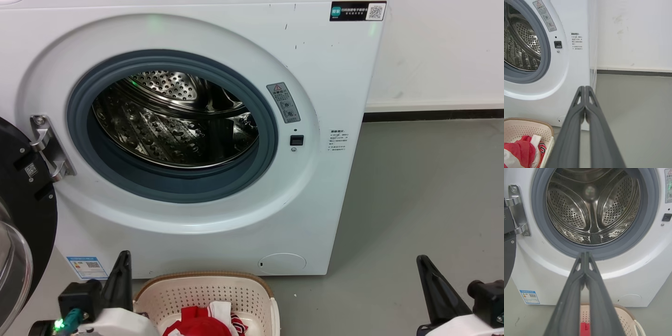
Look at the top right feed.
spatial distance the surface at (505, 103) to the surface at (520, 53): 34.7 centimetres
the clothes at (516, 151) vs the basket at (511, 126) farther: the basket
nearer of the surface at (586, 30) and the surface at (520, 53): the surface at (586, 30)
3D dist the basket at (511, 126) to the surface at (620, 122): 58.0 centimetres
depth at the surface at (653, 111): 72.5 centimetres
the surface at (517, 114)/the surface at (534, 150) closer to camera: the surface at (534, 150)
the surface at (534, 150) → the clothes at (516, 151) length: 10.1 centimetres
